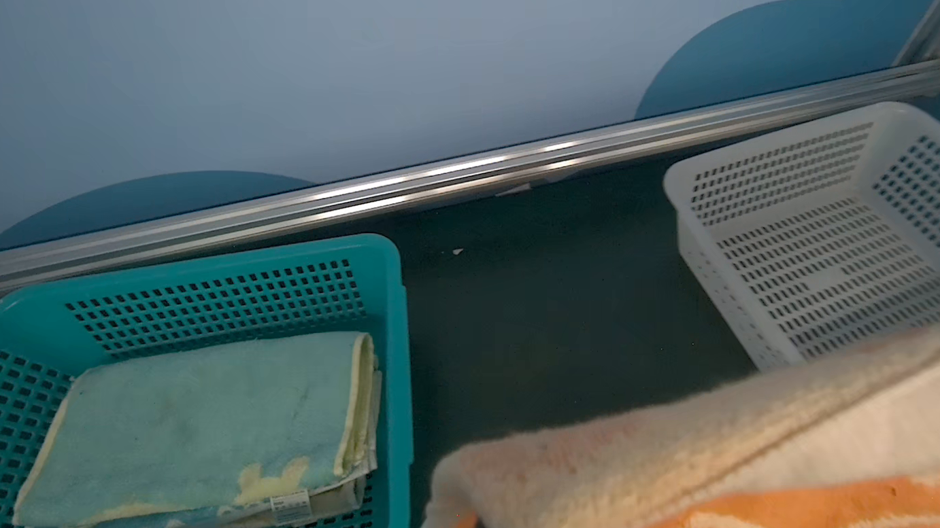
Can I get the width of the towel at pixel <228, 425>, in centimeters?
Approximately 13 cm
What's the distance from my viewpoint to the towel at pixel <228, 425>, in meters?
Approximately 0.37 m
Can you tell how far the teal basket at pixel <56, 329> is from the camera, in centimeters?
Approximately 40 cm
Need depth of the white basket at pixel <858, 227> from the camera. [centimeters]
Approximately 56 cm
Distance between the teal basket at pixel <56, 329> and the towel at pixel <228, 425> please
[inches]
Approximately 7 in
